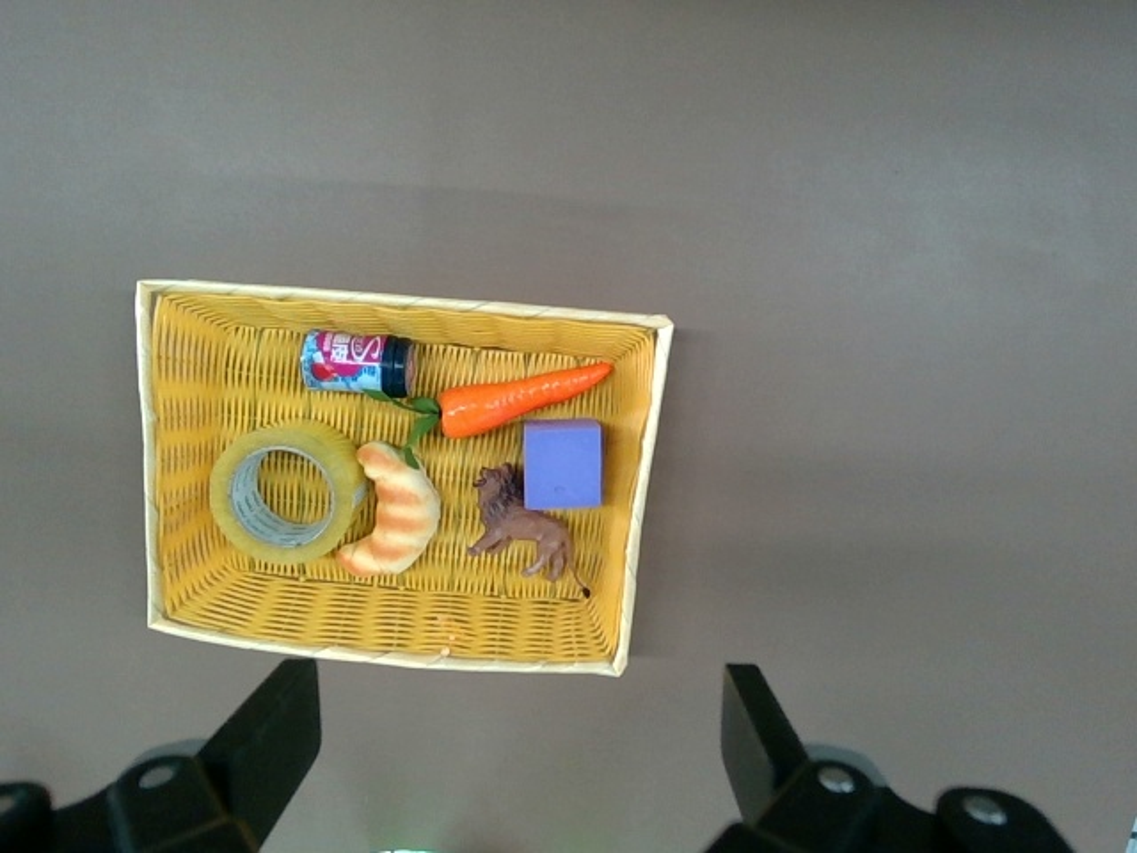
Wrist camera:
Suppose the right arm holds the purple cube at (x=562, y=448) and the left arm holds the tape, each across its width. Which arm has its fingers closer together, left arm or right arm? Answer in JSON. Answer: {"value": "right arm"}
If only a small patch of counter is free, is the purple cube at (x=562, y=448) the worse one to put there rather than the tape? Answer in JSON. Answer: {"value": "no"}
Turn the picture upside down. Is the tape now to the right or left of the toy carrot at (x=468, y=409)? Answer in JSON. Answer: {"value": "right"}
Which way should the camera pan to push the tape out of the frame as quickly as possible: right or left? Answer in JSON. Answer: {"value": "right"}
